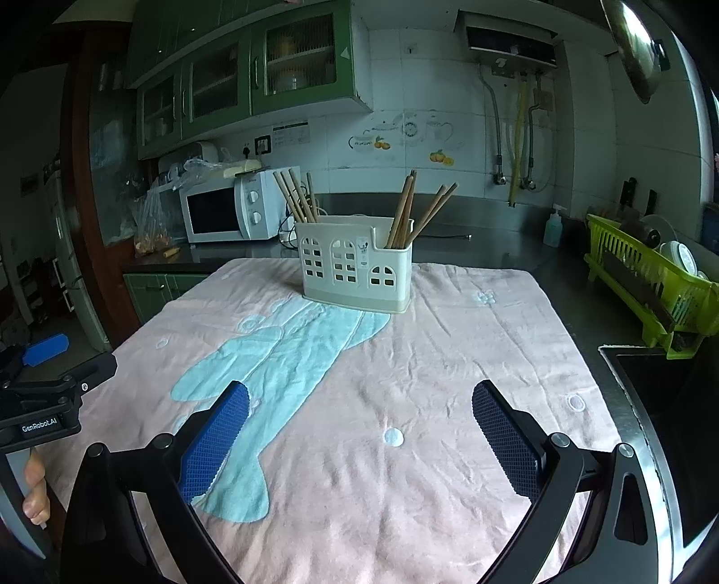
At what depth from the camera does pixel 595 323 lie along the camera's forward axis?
15.78 inches

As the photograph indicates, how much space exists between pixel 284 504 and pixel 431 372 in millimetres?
224

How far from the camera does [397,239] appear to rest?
39.1cm

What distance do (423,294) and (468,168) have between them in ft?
2.53

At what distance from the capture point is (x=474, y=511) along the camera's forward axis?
169 mm

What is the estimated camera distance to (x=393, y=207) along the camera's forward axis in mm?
1092

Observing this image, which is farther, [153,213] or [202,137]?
[153,213]

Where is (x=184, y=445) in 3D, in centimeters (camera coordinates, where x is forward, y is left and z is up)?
(6.2, 5.1, -4.1)

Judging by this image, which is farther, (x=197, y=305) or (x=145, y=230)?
(x=145, y=230)

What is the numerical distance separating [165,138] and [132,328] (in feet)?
3.06

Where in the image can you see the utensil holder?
(357, 265)

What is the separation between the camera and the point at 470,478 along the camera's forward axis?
0.20 metres

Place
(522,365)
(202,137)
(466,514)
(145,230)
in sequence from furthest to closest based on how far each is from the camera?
(145,230), (202,137), (522,365), (466,514)

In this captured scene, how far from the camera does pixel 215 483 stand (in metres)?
0.20

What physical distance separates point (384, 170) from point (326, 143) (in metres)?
0.28

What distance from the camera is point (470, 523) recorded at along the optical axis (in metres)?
0.16

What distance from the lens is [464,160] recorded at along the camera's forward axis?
942 mm

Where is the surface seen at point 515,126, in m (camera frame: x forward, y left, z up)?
(0.797, -0.625, 0.713)
